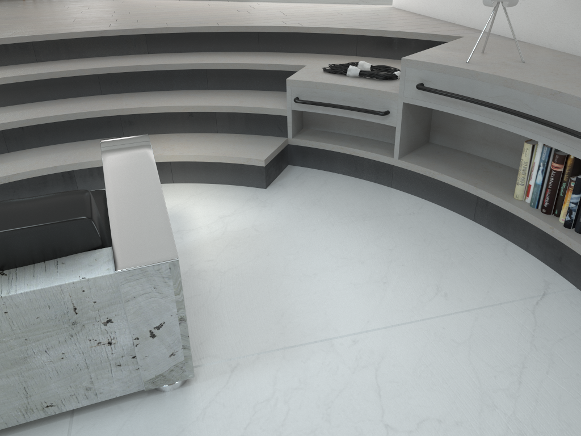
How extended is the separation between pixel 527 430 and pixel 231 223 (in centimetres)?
150

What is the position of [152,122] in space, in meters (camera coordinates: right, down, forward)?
(-0.83, -0.49, 3.03)

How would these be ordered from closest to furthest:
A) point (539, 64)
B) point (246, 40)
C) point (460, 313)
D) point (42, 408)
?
point (42, 408) < point (460, 313) < point (539, 64) < point (246, 40)

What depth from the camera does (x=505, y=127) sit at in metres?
2.11

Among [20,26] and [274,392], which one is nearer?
[274,392]

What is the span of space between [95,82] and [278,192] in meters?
1.45

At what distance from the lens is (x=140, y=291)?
4.10 ft

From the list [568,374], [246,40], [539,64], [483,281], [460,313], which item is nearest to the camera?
[568,374]

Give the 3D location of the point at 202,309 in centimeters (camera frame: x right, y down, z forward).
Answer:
(-33, 40, 187)

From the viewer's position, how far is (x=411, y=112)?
8.49 ft

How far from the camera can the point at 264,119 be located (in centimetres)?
296

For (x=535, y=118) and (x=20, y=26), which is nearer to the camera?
(x=535, y=118)

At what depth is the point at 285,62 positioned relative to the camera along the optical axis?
3.18 m

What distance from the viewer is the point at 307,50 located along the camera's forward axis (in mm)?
3392

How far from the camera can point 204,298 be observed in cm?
193

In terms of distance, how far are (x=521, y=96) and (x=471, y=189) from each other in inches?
20.0

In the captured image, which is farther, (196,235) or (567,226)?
(196,235)

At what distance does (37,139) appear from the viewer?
9.52ft

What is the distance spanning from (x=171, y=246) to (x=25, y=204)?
0.34 m

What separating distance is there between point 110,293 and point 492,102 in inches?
67.2

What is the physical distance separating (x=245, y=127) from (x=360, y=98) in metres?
0.74

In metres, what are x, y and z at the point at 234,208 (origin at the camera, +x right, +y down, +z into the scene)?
(-0.29, 0.03, 2.57)

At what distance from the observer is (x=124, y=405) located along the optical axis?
150cm
